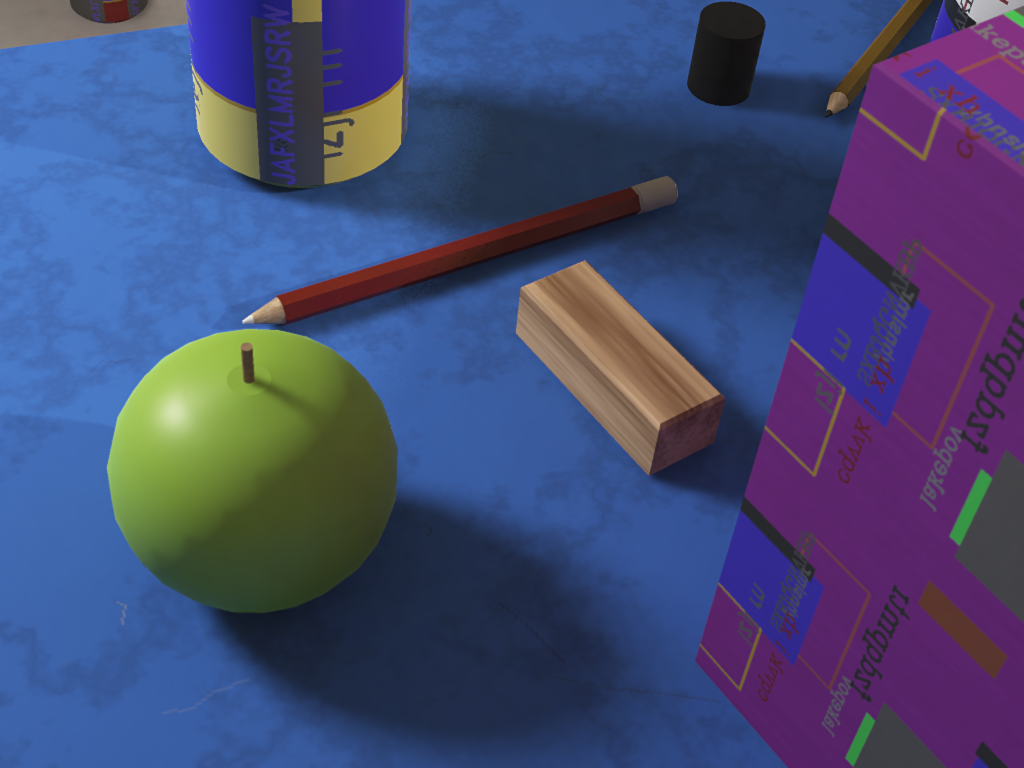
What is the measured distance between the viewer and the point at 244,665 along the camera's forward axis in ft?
1.150

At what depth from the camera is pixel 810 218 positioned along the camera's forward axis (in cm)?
47.6

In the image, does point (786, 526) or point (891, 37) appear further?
point (891, 37)

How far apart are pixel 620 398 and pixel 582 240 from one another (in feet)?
0.269

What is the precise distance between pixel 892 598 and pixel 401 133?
247 millimetres

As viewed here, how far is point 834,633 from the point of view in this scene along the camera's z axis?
0.306 meters

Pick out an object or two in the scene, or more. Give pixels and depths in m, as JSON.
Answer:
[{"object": "block", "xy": [619, 367], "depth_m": 0.397}, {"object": "pencil", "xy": [464, 253], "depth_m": 0.442}]

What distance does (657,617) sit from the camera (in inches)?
14.51

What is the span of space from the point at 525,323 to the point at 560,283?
0.015 meters

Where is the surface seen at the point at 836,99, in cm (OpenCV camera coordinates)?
(10.9, -9.6, 51.0)

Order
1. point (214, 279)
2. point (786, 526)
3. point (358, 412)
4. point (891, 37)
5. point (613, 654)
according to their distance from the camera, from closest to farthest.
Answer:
1. point (786, 526)
2. point (358, 412)
3. point (613, 654)
4. point (214, 279)
5. point (891, 37)

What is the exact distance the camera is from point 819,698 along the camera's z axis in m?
0.320

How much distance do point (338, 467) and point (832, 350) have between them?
0.369 feet

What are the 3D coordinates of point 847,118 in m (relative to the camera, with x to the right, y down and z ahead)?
(0.114, -0.090, 0.514)

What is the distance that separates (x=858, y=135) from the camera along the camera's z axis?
24.5 cm

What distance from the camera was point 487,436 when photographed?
1.326ft

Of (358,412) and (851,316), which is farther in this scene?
(358,412)

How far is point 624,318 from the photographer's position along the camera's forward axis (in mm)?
410
